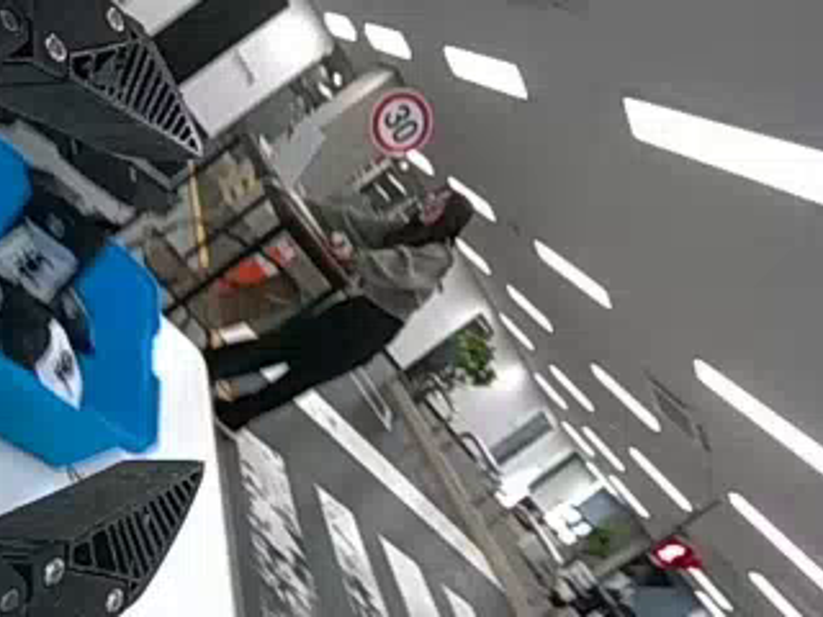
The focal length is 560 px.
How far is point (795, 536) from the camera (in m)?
4.648
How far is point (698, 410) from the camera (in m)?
4.838
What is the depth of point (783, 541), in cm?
481.1
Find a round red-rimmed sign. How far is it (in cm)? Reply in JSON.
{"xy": [402, 119], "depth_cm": 397.3}
